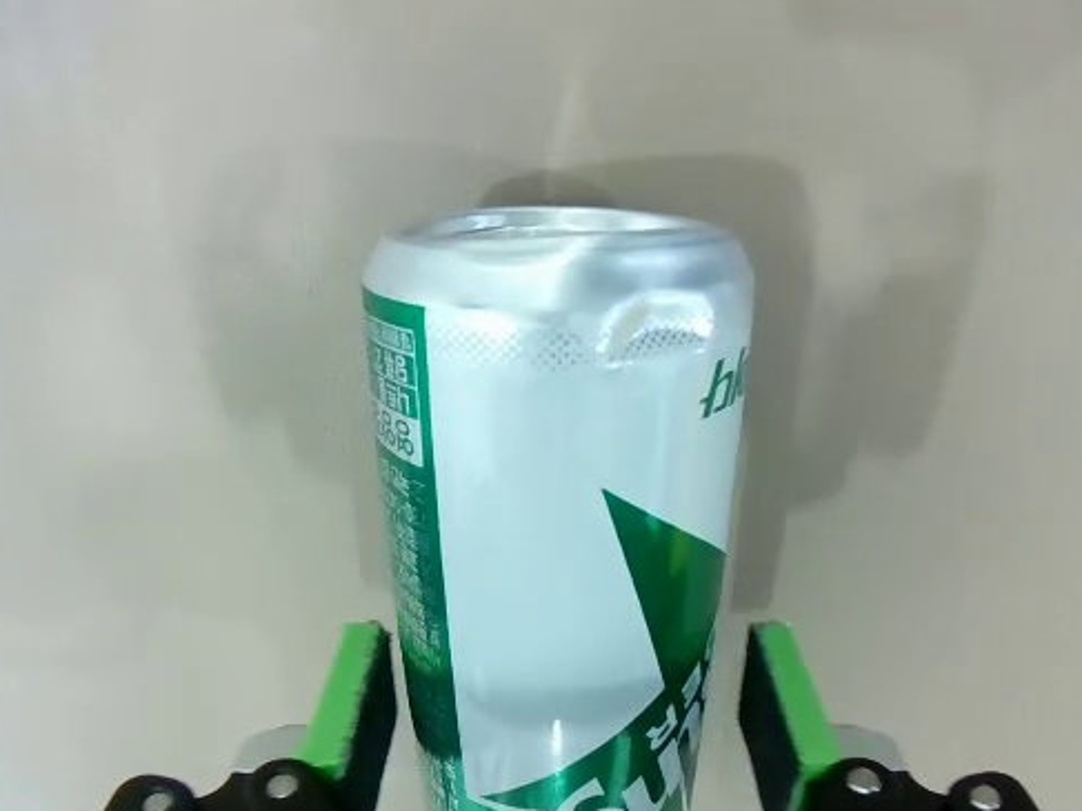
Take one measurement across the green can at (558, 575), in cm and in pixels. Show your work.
Physical size ~ 4.6 cm
Edges: (394, 575), (723, 575)
Apparent size = 723 - 394 = 329 px
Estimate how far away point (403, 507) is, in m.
0.105
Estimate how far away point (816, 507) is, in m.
0.151
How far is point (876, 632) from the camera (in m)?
0.164
